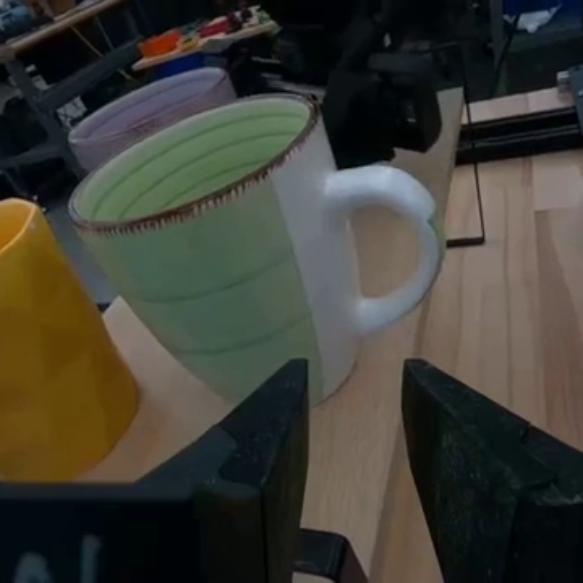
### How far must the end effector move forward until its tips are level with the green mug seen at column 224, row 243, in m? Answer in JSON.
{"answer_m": 0.045}

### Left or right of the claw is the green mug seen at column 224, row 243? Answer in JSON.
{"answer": "left"}

